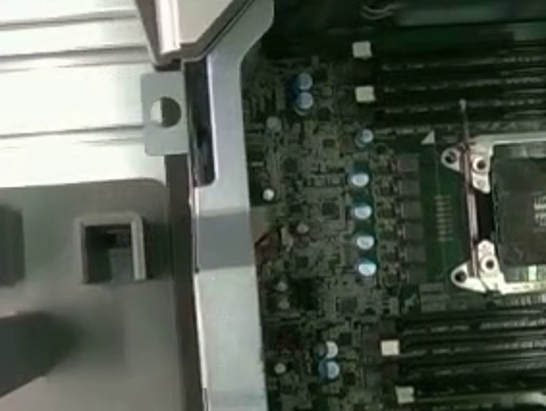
| camera depth of the spot at x=168, y=103 | 225 mm |
| distance from camera to the spot at x=369, y=307 | 357 mm |
| the spot at x=110, y=188 z distance from camera | 370 mm |
| the spot at x=485, y=45 depth | 371 mm |
